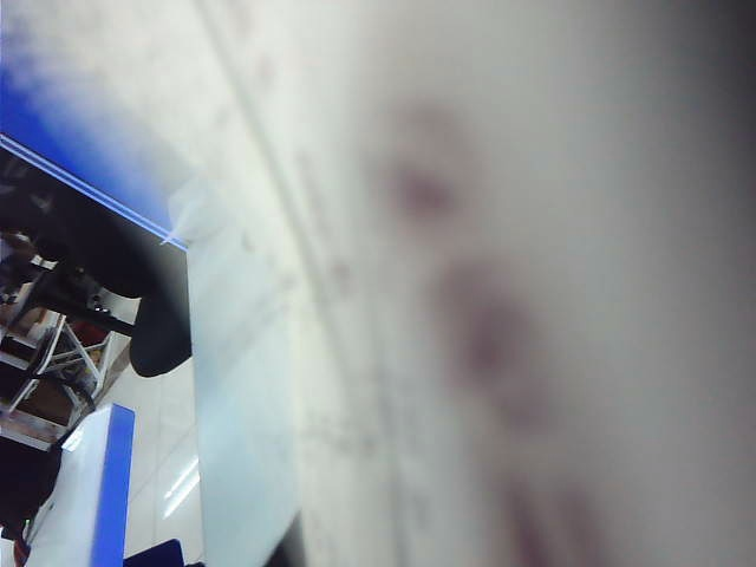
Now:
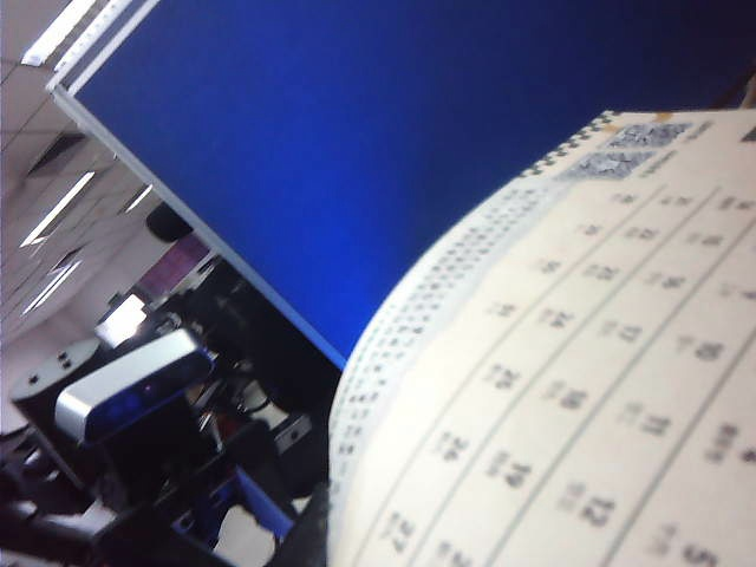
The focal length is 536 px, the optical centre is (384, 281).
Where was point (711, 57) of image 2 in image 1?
out of view
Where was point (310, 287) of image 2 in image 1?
[24, 109]
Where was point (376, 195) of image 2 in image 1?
out of view
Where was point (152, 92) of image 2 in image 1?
out of view
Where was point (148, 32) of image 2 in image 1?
out of view
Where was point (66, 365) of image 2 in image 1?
out of view
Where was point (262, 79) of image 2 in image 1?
out of view
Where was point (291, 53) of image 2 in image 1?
out of view
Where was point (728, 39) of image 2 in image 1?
out of view
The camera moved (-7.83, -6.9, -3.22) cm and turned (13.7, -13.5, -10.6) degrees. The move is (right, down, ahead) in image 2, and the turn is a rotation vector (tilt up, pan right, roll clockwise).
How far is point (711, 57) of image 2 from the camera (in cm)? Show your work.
Same point in image 1: out of view, so can't triangulate
Depth by eye ≈ 49.8 cm
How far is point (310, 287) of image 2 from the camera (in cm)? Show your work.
Same point in image 1: (24, 109)
Lens distortion: small
Without the rotation = (24, 109) rotated by (-13.7, 13.5, 10.6) degrees = (218, 211)
Parallax in x = 218 − 310 = -92 px
Pixels from centre = 218 − 384 = -166 px
Depth = (focal length × move right − pixels from centre × move ahead) / parallax = (536 × (-7.83) − (-166) × (-3.22)) / (-92) = (-4196.88 − 534.52) / (-92) = -4731.4 / (-92) = 51.4 cm
